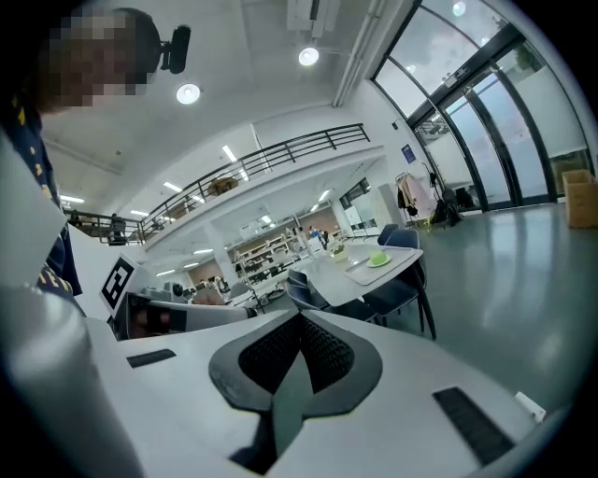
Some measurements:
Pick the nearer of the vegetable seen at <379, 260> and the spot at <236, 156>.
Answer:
It's the vegetable seen at <379, 260>.
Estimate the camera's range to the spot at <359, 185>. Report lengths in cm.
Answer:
Around 514.9cm.
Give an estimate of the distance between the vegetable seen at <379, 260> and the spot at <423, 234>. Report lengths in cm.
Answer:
Somewhere around 306.8cm.
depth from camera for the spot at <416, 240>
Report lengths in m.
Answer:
About 0.727m.
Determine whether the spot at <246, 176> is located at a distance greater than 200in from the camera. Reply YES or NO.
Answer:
NO
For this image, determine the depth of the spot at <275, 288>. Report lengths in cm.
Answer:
That's 357.8cm.
